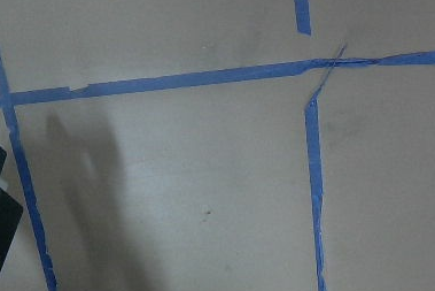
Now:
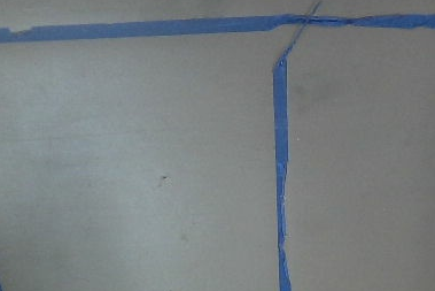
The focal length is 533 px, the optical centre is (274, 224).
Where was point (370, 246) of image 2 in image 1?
[406, 272]
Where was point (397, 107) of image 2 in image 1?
[425, 138]
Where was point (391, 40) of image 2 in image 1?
[416, 76]
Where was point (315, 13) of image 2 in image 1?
[341, 56]
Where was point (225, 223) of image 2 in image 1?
[266, 254]
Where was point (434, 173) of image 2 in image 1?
out of view
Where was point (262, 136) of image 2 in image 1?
[297, 171]
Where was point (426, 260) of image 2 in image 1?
out of view
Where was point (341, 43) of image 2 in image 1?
[368, 81]
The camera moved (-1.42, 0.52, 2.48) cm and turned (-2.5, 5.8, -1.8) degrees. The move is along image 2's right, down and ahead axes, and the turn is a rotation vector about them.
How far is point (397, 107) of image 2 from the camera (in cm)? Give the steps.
In image 1: (425, 138)
Lens distortion: small
Corrected for the turn = (425, 138) rotated by (2.5, -5.8, 1.8) degrees = (372, 120)
Parallax in x = 372 - 397 = -25 px
Pixels from centre = 372 - 274 = 98 px
Depth = (focal length * move right - pixels from centre * move ahead) / parallax = (533 * (-1.42) - 98 * 2.48) / (-25) = (-756.86 - 243.04) / (-25) = -999.9 / (-25) = 40.0 cm
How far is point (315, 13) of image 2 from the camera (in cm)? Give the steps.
In image 1: (341, 56)
Lens distortion: small
Corrected for the turn = (341, 56) rotated by (2.5, -5.8, 1.8) degrees = (293, 33)
Parallax in x = 293 - 315 = -22 px
Pixels from centre = 293 - 274 = 19 px
Depth = (focal length * move right - pixels from centre * move ahead) / parallax = (533 * (-1.42) - 19 * 2.48) / (-22) = (-756.86 - 47.12) / (-22) = -803.98 / (-22) = 36.5 cm
